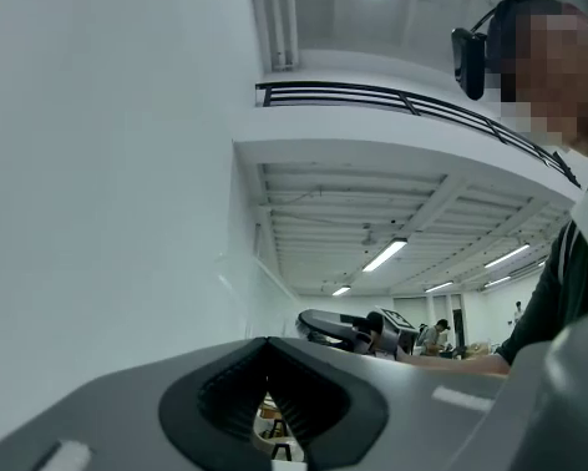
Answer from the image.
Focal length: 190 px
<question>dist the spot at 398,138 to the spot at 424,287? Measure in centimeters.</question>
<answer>About 595.3cm apart.</answer>
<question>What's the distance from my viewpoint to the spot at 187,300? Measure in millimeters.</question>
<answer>About 613mm.</answer>
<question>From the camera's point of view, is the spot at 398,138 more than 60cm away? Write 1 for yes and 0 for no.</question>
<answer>1</answer>
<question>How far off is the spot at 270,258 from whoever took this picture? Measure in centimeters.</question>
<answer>That's 317.3cm.</answer>
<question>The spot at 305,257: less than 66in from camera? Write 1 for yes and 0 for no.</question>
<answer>0</answer>
